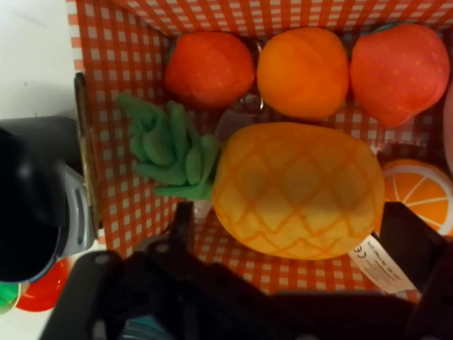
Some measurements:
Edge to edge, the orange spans 0.053 m.
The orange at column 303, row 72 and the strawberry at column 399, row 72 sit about 0.049 m from each other.
